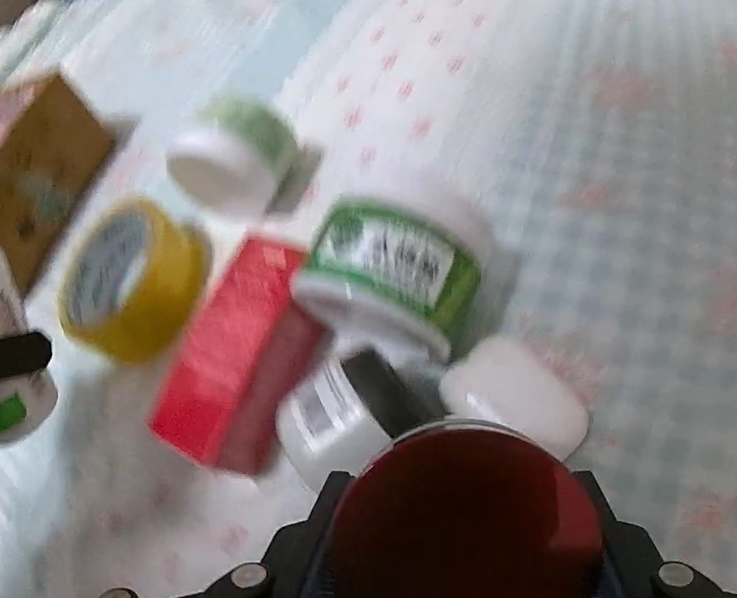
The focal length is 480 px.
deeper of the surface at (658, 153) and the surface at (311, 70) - the surface at (311, 70)
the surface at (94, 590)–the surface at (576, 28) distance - 45.5 cm
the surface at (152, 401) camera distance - 23.0 cm
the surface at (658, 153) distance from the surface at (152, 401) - 29.6 cm
